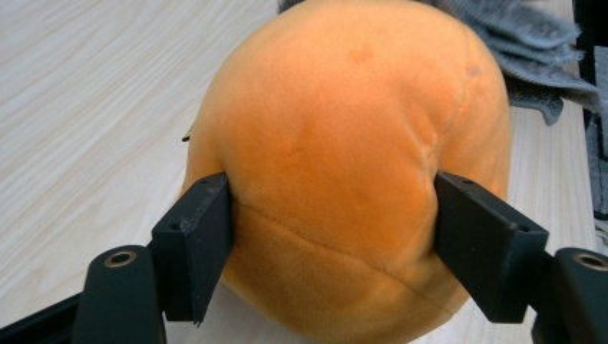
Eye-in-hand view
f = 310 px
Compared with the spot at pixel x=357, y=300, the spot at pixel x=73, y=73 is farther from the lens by 14.3 cm.
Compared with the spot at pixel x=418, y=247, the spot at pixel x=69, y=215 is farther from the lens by 8.4 cm.
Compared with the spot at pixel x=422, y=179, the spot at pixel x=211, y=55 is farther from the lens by 16.1 cm.
